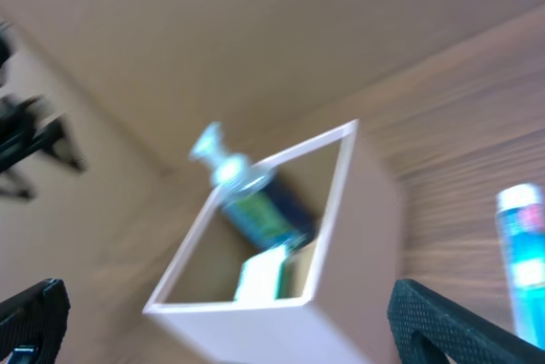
Input: What distance along the pointing axis separates the jaws from the container near (353, 270), in cm? Answer in a sentence.
Output: Looking down the gripper's axis, the fingertips are behind the container near (353, 270) by 11.2 cm.
Input: What about the toothpaste tube near (532, 260), within 50 cm of the jaw tips? Answer yes or no.
Output: yes
Input: Along the gripper's pointing direction, how far is the fingertip plane from the bottle near (249, 198), in cm? Answer in a sentence.
Output: Ignoring sideways offset, the bottle near (249, 198) is ahead of the fingertips along the gripper's pointing direction by 25.3 cm.
Input: left/right distance from the fingertips to the bottle near (249, 198)
Report lengths in cm. Answer in a sentence.
Output: Lining my fingers up with the bottle near (249, 198) takes a sideways move of 2.5 cm right.
Input: left or right of the jaws: the container near (353, 270)
Answer in a sentence.
Output: With respect to the fingers, the container near (353, 270) is located on the right.
